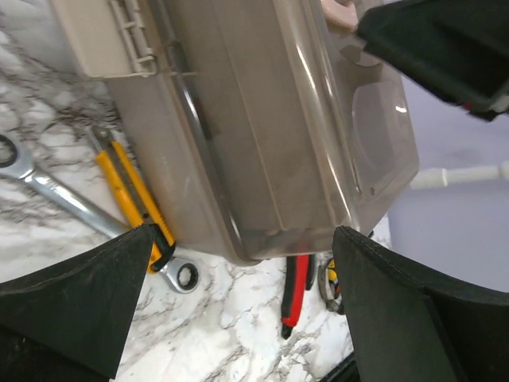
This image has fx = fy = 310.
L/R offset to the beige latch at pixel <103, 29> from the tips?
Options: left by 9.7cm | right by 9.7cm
left by 9.7cm
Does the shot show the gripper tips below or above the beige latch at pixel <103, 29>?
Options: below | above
below
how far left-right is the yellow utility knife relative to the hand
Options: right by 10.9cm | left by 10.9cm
left by 10.9cm
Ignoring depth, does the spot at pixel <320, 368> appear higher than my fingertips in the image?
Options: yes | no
no
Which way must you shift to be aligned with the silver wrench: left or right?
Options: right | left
left
